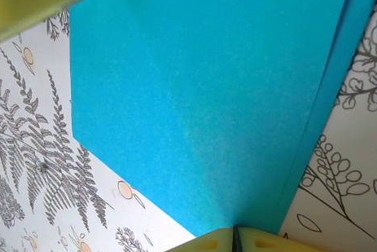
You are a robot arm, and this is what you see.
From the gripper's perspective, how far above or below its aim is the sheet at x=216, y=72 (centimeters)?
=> up: 4.9 cm
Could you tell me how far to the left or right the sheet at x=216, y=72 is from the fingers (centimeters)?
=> left: 0.6 cm
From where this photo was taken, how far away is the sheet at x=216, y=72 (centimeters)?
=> 7.8 cm
